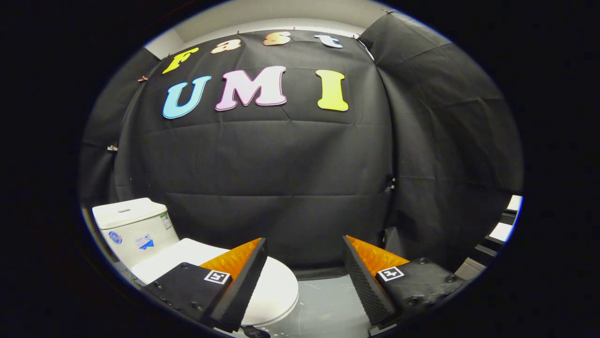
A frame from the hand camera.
Prompt: Estimate the distance between the camera and the surface at (233, 156). Report lengths in m.
Response: 0.66 m.

Prompt: does the surface at (301, 59) exceed 2 m in distance from the camera
Response: No.

Prompt: how far away is the surface at (317, 132) from the camera in this shot
Report lengths in m.
Response: 0.70 m.

Prompt: Let me know whether the surface at (361, 204) is farther from the camera than 1 m.
Response: No.

Prompt: The surface at (233, 156) to the surface at (330, 137), how far (m)?
Response: 0.48 m.

Prompt: Using depth, how far is the surface at (372, 216) from the surface at (317, 132) (m)?
Response: 0.61 m.

Prompt: Compute the depth of the surface at (372, 216) in camera coordinates. Report lengths in m.
Response: 0.77 m.

Prompt: For this image, determine the depth of the surface at (330, 137). Report lengths in m.
Response: 0.71 m.

